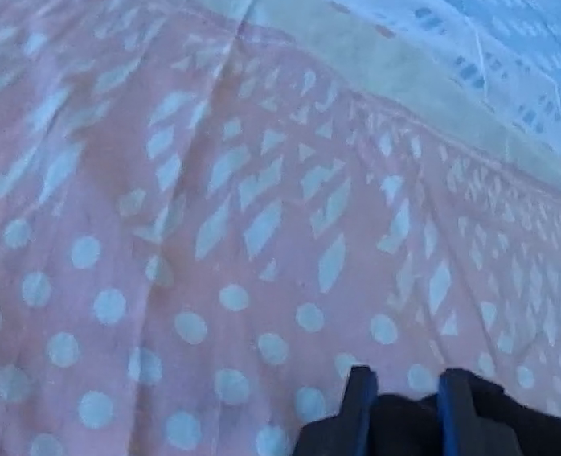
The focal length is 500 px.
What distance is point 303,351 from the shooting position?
0.15 metres

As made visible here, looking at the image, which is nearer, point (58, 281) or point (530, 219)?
point (58, 281)

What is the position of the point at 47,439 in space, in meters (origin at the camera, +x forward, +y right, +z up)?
(0.106, -0.062, -0.050)

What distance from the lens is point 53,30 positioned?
0.18 m

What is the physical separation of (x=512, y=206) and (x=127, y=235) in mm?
212

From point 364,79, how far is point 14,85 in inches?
7.10

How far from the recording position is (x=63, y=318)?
12.6 cm

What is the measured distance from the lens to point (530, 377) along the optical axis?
0.588 ft

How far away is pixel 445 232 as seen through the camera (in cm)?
21.2

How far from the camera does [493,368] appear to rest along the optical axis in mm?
174

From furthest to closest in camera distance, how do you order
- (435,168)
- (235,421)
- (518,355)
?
(435,168)
(518,355)
(235,421)

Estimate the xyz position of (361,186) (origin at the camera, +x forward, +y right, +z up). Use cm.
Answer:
(20.6, 3.4, 1.7)

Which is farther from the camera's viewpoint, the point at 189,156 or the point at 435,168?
the point at 435,168

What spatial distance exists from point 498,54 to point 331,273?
1.135 ft

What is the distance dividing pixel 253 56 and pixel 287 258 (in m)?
0.11

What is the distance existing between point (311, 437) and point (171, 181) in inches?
4.02

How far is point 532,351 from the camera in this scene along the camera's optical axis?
19.0 centimetres

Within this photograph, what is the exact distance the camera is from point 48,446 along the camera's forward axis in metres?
0.10

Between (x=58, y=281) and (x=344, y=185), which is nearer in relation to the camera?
(x=58, y=281)

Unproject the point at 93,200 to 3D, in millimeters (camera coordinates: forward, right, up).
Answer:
(150, -60, 9)

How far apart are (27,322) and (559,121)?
0.43 m

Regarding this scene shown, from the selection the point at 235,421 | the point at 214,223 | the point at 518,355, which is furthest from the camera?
the point at 518,355

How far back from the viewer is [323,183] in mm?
196
